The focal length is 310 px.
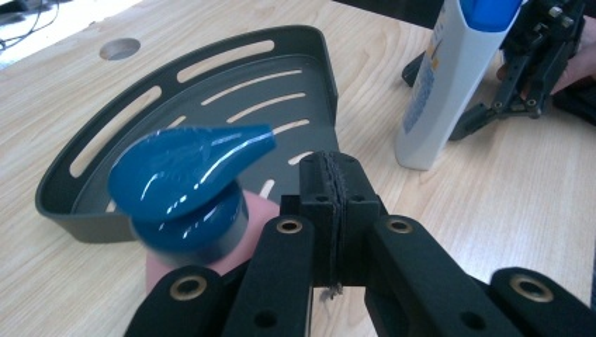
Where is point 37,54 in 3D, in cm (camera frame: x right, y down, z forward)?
(-32.7, -14.4, 38.0)

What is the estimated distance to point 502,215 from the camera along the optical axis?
0.239 metres

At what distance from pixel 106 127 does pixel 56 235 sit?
10.2cm

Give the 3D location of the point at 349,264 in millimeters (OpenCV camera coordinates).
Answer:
(14, 27, 85)

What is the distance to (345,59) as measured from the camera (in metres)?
0.363

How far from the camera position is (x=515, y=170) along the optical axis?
264mm

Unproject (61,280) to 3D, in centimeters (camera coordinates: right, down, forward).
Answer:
(-16.7, 7.8, 21.3)

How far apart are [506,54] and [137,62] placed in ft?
1.281

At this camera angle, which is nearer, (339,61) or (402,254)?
(402,254)

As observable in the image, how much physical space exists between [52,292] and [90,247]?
3.5 cm

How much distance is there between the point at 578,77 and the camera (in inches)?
10.24

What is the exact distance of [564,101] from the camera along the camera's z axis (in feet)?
0.983

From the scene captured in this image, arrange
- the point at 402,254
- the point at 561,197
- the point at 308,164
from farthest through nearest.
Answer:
the point at 561,197
the point at 308,164
the point at 402,254

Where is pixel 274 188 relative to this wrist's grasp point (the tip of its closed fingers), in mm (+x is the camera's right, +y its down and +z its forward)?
(-29, 9, 141)

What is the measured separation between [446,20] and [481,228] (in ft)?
0.503

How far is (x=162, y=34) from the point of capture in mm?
401

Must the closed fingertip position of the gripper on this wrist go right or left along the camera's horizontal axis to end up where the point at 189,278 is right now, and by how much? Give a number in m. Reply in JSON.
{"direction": "left", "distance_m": 0.031}

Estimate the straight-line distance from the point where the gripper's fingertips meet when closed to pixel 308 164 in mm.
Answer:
11

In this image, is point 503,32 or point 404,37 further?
point 404,37

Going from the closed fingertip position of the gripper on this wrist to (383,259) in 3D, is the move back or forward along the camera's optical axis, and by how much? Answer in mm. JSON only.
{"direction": "back", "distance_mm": 45}

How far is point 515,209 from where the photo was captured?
0.241 metres

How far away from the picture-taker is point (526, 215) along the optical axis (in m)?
0.239

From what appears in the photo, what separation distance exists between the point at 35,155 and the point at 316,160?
0.300 m

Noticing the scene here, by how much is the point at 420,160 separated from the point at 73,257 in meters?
0.277

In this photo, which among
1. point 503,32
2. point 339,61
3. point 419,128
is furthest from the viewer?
point 339,61

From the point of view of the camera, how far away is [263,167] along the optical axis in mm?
268

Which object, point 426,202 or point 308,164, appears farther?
point 426,202
